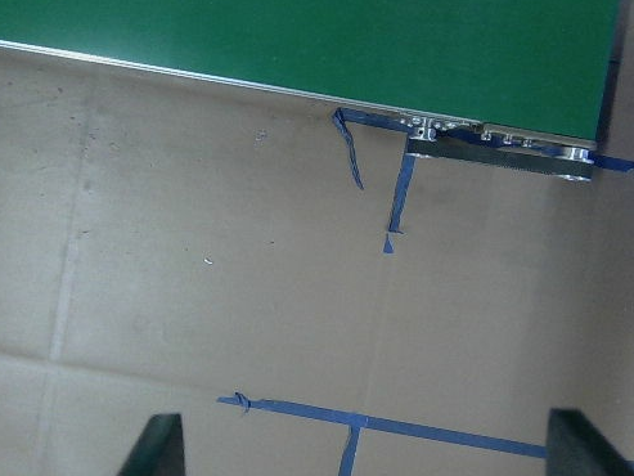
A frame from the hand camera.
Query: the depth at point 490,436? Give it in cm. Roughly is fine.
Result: Roughly 50 cm.
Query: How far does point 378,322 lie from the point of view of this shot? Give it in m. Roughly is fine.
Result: Roughly 0.49 m.
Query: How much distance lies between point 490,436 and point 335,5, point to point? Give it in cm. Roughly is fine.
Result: Roughly 36 cm.
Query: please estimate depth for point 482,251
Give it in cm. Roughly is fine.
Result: Roughly 48 cm.
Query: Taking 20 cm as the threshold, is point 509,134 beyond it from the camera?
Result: Yes.
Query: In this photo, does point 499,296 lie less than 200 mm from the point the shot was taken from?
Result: No.
